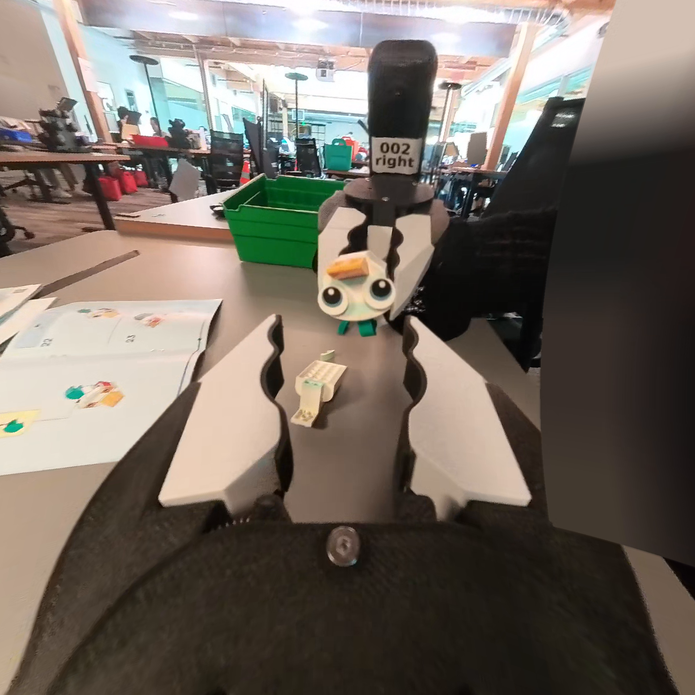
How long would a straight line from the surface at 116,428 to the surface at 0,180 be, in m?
roughly 6.904 meters
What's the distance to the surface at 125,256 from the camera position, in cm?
roughly 51.6 centimeters
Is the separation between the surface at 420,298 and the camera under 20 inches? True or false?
true
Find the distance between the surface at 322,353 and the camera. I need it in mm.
roughly 311 millimeters
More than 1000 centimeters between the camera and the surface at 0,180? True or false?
false
